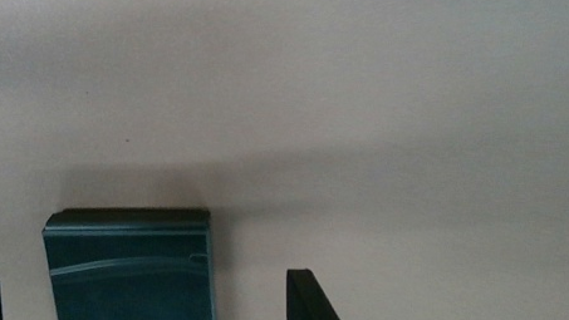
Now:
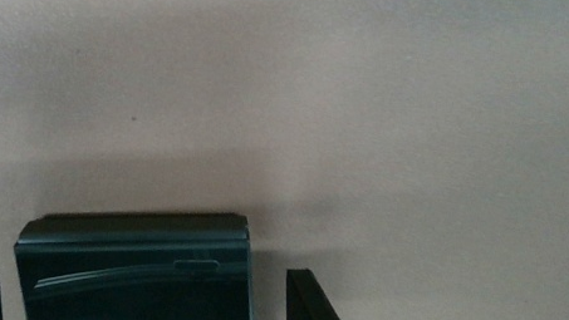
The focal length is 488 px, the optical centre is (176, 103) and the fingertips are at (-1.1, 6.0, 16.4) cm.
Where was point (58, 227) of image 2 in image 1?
[76, 218]
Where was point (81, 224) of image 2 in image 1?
[94, 216]
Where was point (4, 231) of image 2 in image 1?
[34, 220]
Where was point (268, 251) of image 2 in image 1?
[240, 243]
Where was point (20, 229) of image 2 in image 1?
[47, 218]
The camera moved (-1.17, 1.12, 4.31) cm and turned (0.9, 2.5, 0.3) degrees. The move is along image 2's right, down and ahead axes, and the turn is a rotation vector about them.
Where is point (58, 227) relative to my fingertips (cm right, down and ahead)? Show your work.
Match in image 1: (76, 218)
Lens distortion: small
With the camera's turn undone = (76, 218) rotated by (-0.9, -2.5, -0.3) degrees = (54, 228)
Shift in x = 54 - 58 = -4 px, too small to triangulate
Depth ~ 14.6 cm
Right of the camera = (x - centre x) * depth / focal length = (58 - 176) * 14.6 / 488 = -3.5 cm
Down from the camera = (y - centre y) * depth / focal length = (227 - 103) * 14.6 / 488 = 3.7 cm
Offset = (right, down, depth) - fingertips = (-3.5, 3.7, 14.6) - (-1.1, 6.0, 16.4) = (-2.4, -2.3, -1.8) cm
Between the fingers? no
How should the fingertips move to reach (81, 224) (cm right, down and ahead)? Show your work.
Match in image 1: (94, 216)
Lens distortion: small
With the camera's turn undone = (94, 216) rotated by (-0.9, -2.5, -0.3) degrees = (72, 226)
Shift in x = 72 - 81 = -9 px, too small to triangulate
Depth ~ 14.9 cm
Right of the camera = (x - centre x) * depth / focal length = (81 - 176) * 14.9 / 488 = -2.9 cm
Down from the camera = (y - centre y) * depth / focal length = (224 - 103) * 14.9 / 488 = 3.7 cm
Offset = (right, down, depth) - fingertips = (-2.9, 3.7, 14.9) - (-1.1, 6.0, 16.4) = (-1.8, -2.3, -1.5) cm
Between the fingers? no
